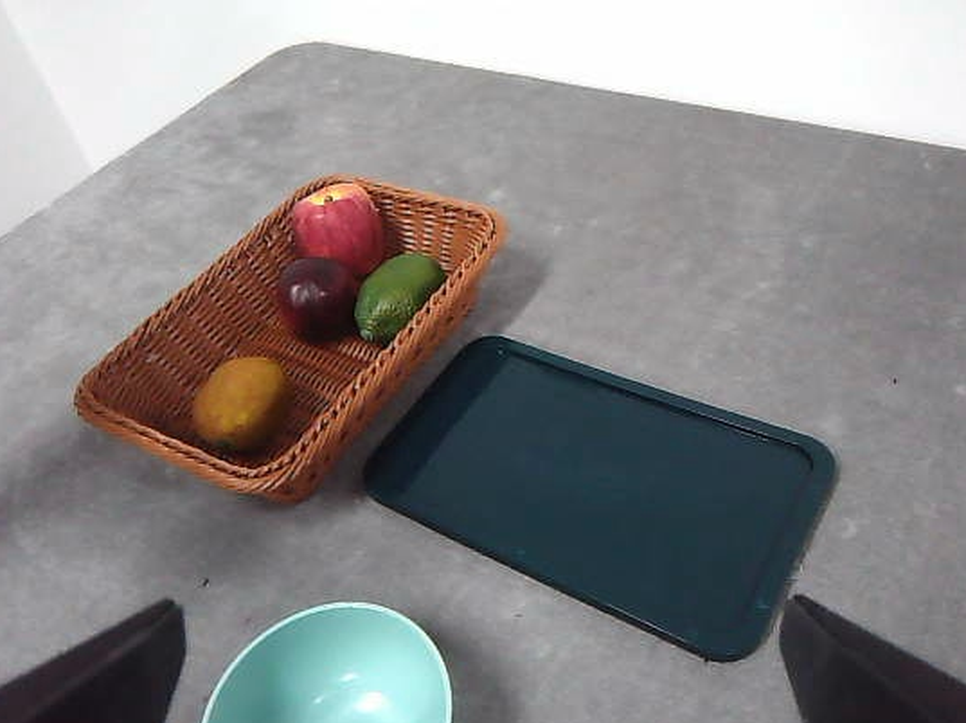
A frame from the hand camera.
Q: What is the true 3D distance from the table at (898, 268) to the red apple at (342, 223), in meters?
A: The direct distance between the table at (898, 268) and the red apple at (342, 223) works out to 0.415 meters.
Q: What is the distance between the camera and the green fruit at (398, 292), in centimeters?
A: The green fruit at (398, 292) appears at a camera distance of 57.4 centimeters.
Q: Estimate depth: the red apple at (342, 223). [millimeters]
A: In this image, the depth of the red apple at (342, 223) is roughly 616 millimeters.
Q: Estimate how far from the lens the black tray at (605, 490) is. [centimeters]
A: The camera sees the black tray at (605, 490) at a depth of 50.4 centimeters.
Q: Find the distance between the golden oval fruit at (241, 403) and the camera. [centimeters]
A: From where the picture was taken, the golden oval fruit at (241, 403) is about 53.0 centimeters away.
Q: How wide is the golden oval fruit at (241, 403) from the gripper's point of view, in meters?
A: The estimated width of the golden oval fruit at (241, 403) is 0.064 meters.
